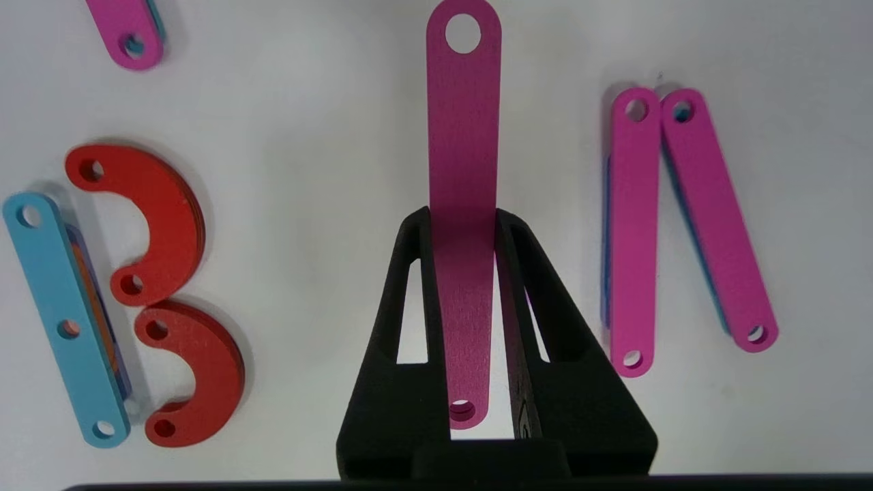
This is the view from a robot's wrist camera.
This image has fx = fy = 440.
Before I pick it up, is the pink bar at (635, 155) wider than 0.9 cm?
yes

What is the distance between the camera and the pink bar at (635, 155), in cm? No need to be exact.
roughly 18 cm

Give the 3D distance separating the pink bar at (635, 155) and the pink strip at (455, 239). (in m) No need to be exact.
roughly 0.10 m

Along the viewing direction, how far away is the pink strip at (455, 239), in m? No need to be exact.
roughly 0.13 m

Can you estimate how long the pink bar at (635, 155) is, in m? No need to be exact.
roughly 0.13 m

